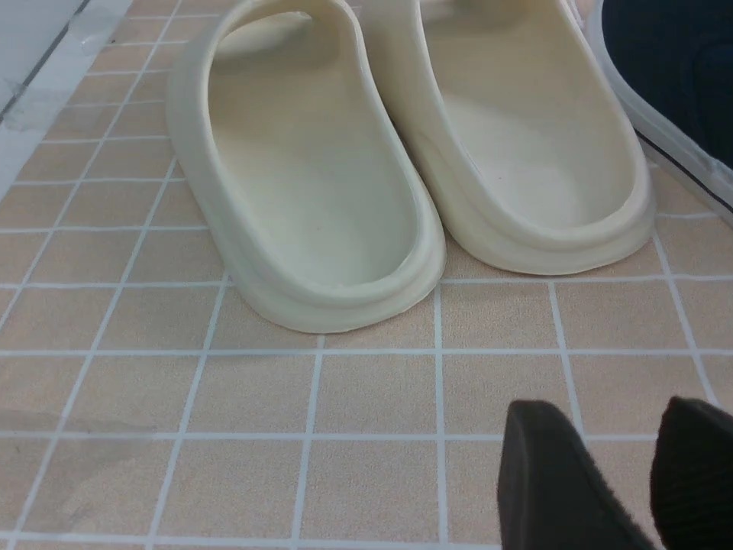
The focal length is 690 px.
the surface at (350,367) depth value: 28 cm
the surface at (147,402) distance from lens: 27 cm
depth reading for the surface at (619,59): 36 cm
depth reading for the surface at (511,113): 36 cm
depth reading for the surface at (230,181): 30 cm
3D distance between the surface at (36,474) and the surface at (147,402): 5 cm
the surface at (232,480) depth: 24 cm
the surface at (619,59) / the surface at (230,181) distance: 21 cm
